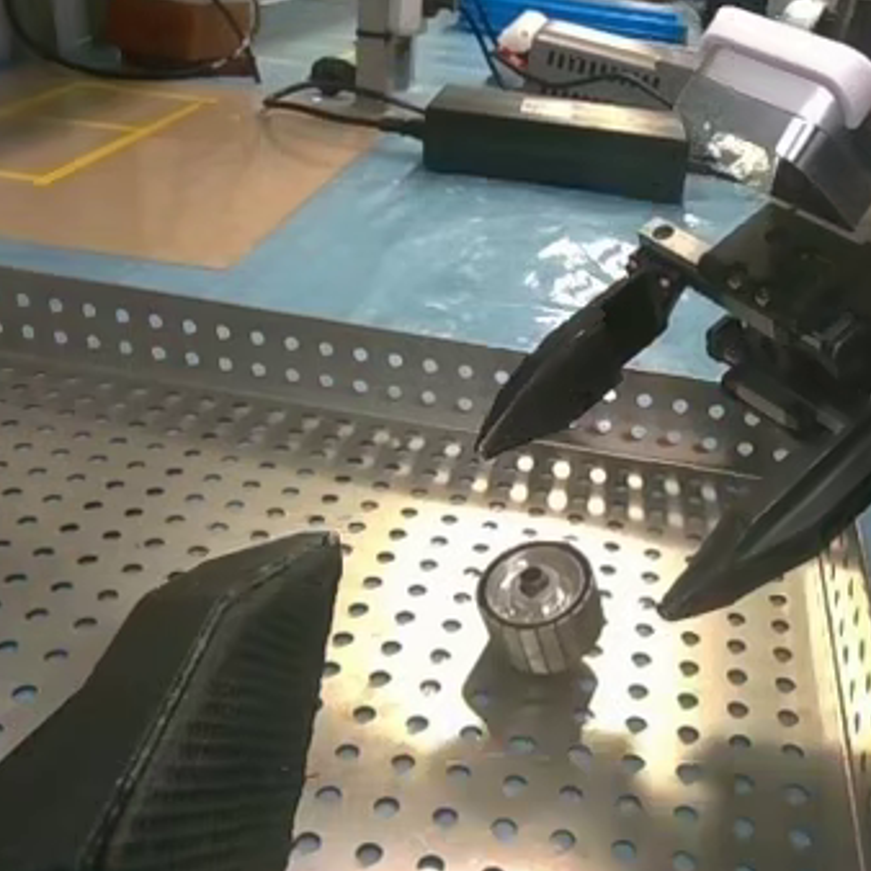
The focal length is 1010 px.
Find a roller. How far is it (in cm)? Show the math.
Location: (539, 609)
Opposite edges: (529, 545), (552, 674)
Size in pixels = √((552 - 529)² + (674 - 545)²) = 131 px
Real size ≈ 3.9 cm
Depth = focal length · real size / size in pixels = 1010 · 3.9 / 131 = 30.1 cm
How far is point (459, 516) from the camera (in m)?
0.360
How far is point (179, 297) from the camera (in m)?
0.405
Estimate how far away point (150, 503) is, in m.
0.343
